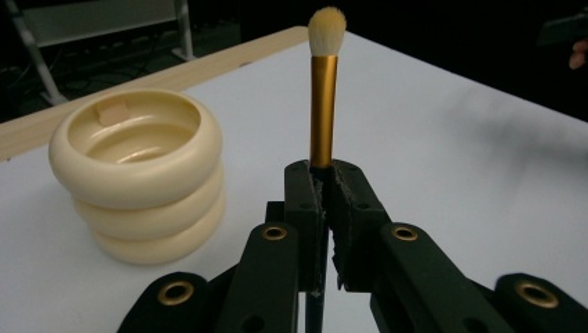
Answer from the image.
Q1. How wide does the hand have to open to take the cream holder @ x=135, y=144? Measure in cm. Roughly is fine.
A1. Around 10 cm.

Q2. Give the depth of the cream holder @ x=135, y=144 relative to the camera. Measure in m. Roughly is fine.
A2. Around 0.25 m.

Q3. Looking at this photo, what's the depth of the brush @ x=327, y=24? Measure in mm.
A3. Around 89 mm.

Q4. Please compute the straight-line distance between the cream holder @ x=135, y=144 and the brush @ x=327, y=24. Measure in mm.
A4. Around 211 mm.

